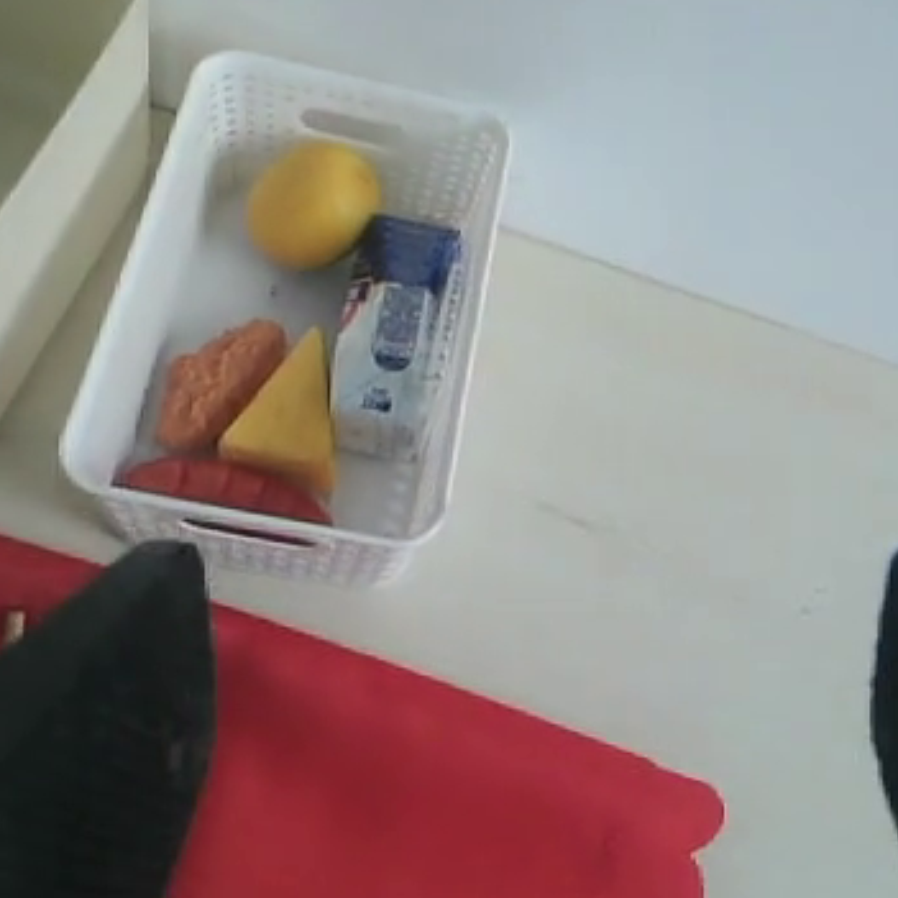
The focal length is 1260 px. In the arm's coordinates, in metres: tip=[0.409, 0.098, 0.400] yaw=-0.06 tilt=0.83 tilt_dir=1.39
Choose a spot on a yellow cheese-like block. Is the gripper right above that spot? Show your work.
Yellow cheese-like block: pixel (280, 433)
Where the gripper would land: (372, 848)
Error right in the image ≈ -0.053 m
Error up in the image ≈ 0.160 m
Image right, in the arm's axes = (cos(yaw), sin(yaw)) = (cos(-0.06), sin(-0.06)) = (0.998, -0.060)
Image up, in the arm's axes = (-sin(yaw), cos(yaw)) = (0.060, 0.998)
Move = error right · image right + error up · image up = -0.053 · (0.998, -0.060) + 0.160 · (0.060, 0.998) = (-0.043, 0.163) m
Goal = tip + move = (0.409, 0.098) + (-0.043, 0.163) = (0.366, 0.261) m
Distance to move = √((-0.043)² + 0.163²) = 0.169 m
Lined up (within 0.02 m)? 0.169 ≥ 0.02, so no
